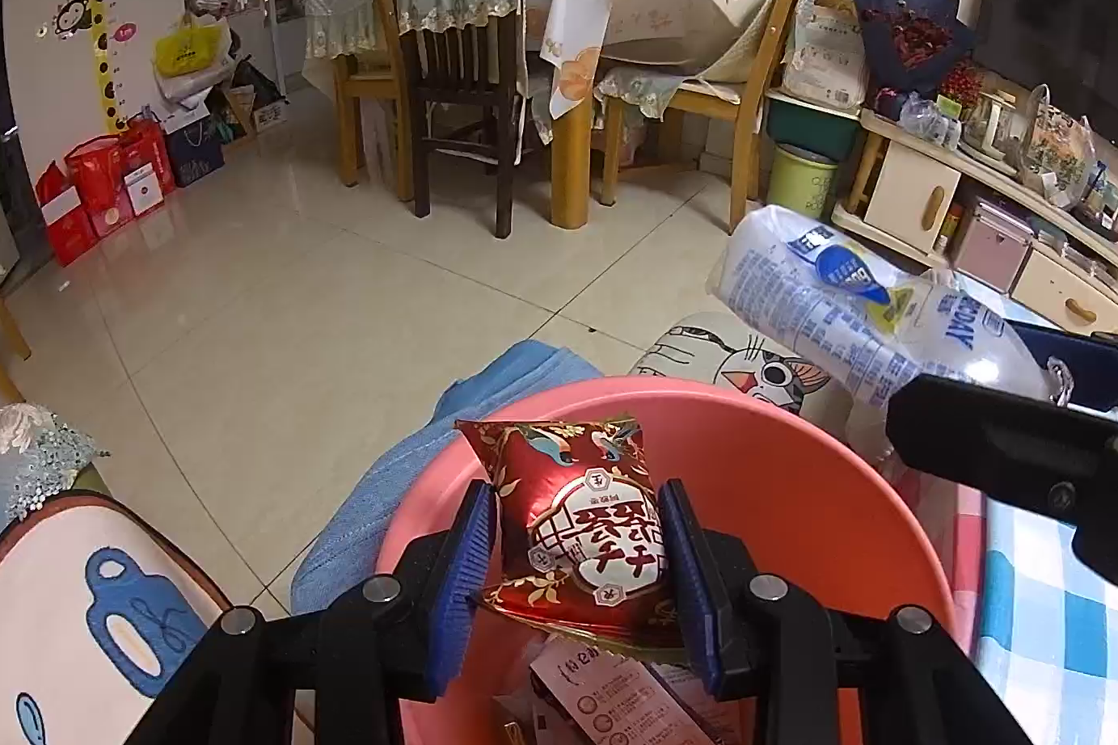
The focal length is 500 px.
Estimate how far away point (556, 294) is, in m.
1.15
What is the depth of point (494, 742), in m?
0.22
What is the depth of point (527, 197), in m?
1.51
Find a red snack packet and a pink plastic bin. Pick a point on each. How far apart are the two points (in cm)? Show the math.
Red snack packet: at (585, 569), depth ≈ 9.3 cm
Pink plastic bin: at (765, 477), depth ≈ 22.5 cm
Gap in the image plane ≈ 8.8 cm
Depth gap = 22.5 - 9.3 = 13.2 cm
Distance = √(gap in the image plane² + depth gap²) = √(8.8² + 13.2²) = 15.9 cm
